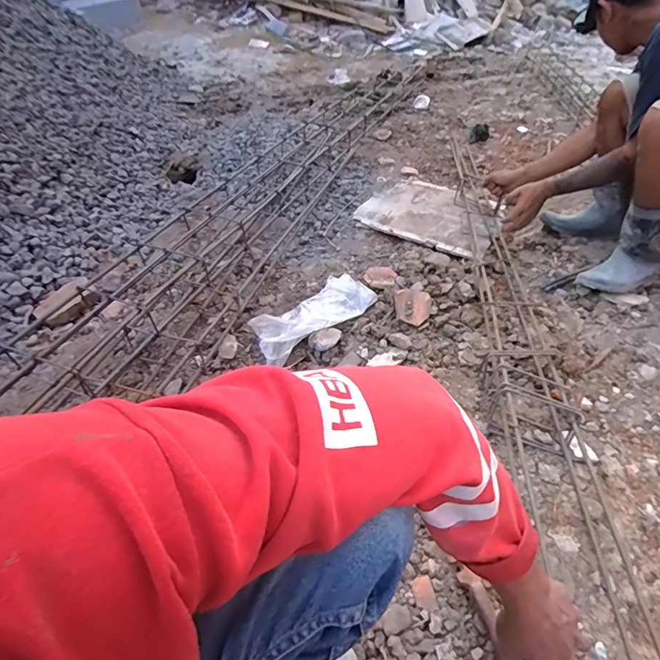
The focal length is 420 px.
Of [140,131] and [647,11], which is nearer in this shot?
[647,11]

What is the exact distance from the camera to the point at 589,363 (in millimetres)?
930

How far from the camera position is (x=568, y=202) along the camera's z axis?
145.2cm

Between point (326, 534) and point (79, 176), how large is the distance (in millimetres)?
1605

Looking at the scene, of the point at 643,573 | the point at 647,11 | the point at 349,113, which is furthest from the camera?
the point at 349,113

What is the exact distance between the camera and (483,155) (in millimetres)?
1704

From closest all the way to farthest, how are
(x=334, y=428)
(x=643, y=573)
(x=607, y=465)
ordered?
1. (x=334, y=428)
2. (x=643, y=573)
3. (x=607, y=465)

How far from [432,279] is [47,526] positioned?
1.111 metres

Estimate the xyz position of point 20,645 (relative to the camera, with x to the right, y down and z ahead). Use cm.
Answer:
(-8.7, 8.9, 11.9)

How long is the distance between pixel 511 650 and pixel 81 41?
2.652 m

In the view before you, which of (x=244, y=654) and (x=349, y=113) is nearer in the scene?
(x=244, y=654)

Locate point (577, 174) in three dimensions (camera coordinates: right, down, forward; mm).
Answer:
(635, -400, 1067)

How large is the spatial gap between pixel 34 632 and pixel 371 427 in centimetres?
16.4

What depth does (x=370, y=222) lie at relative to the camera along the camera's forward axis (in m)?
1.365

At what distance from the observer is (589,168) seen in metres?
1.053

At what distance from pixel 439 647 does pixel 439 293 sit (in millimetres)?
772

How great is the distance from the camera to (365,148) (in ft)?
5.740

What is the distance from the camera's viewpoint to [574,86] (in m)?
2.065

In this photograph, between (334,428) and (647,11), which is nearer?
(334,428)

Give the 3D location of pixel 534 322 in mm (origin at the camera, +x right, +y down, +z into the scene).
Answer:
(492, -18, 996)

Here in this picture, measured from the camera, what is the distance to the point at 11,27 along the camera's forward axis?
1775mm

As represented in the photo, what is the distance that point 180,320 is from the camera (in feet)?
3.477

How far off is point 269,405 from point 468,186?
149.9 centimetres
